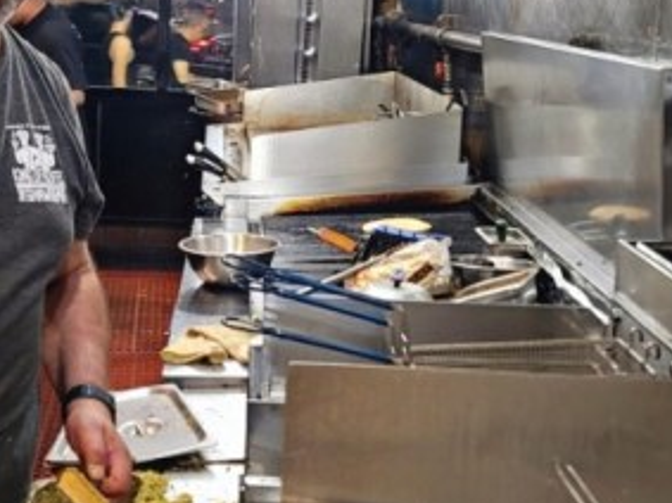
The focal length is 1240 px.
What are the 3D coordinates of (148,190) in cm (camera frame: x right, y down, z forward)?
(-127, -41, 838)

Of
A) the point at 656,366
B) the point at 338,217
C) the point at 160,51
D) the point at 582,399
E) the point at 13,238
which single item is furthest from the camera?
the point at 160,51

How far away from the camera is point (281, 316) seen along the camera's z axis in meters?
2.97

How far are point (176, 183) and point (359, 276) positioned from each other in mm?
5299

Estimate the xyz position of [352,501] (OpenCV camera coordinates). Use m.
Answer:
(0.02, 0.30, 1.53)

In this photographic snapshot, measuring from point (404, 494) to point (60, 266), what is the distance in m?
0.80

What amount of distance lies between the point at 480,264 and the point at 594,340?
90cm

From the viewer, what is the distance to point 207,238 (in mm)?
3592

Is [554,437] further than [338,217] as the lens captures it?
No

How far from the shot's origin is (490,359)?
2.39 metres

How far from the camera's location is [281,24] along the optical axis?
790 centimetres

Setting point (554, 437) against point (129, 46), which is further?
point (129, 46)

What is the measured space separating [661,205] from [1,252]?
133 centimetres

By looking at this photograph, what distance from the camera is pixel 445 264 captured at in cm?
318

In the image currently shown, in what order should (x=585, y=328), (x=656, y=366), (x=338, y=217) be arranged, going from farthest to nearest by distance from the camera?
(x=338, y=217)
(x=585, y=328)
(x=656, y=366)

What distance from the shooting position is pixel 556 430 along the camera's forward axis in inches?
58.9

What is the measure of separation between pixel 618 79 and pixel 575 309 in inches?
20.1

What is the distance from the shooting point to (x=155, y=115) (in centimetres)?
827

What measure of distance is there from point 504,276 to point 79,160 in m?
1.40

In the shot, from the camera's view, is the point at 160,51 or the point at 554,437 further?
the point at 160,51

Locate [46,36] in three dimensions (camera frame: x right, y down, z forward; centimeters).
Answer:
(-129, -96, 546)

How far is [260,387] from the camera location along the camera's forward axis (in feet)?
7.67

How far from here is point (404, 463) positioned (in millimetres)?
1517
